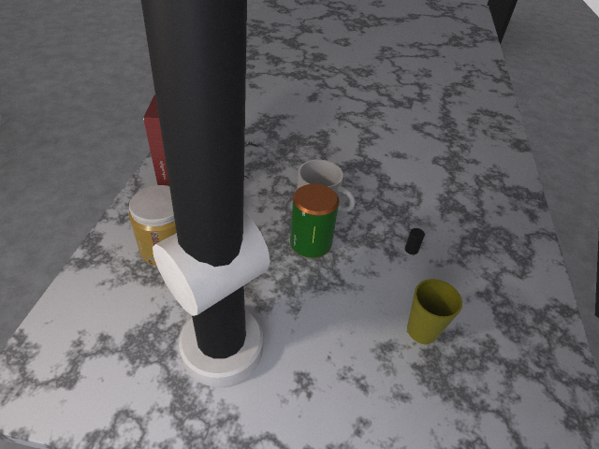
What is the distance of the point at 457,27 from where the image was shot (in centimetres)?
153.8

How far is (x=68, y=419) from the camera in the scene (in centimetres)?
55.0

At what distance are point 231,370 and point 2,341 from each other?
1113 mm

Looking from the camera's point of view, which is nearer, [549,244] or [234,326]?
[234,326]

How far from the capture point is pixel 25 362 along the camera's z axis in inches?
23.53

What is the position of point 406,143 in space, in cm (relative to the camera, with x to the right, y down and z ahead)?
(24.7, -18.6, 102.0)

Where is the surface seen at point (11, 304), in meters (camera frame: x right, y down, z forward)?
(-0.920, 0.256, 1.417)

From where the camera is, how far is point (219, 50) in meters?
0.281

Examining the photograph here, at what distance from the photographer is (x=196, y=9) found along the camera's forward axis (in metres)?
0.258

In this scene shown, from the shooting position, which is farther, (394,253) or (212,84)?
(394,253)

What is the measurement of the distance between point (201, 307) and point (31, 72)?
8.546ft

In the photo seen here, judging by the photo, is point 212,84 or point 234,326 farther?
point 234,326

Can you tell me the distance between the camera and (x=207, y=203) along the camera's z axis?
377mm

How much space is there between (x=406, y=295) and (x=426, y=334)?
0.096 metres

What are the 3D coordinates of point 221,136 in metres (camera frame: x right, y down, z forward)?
(-0.058, -0.066, 0.331)

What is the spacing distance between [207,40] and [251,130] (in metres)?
0.754

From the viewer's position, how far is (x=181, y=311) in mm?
669

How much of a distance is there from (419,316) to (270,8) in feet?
4.324

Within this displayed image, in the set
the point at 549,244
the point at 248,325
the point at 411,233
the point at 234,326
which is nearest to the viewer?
the point at 234,326

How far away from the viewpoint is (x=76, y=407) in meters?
0.561

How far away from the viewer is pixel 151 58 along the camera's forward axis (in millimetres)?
297

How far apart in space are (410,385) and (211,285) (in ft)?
1.092

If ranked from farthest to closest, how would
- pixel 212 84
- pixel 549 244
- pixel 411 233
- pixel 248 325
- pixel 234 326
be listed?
pixel 549 244 → pixel 411 233 → pixel 248 325 → pixel 234 326 → pixel 212 84
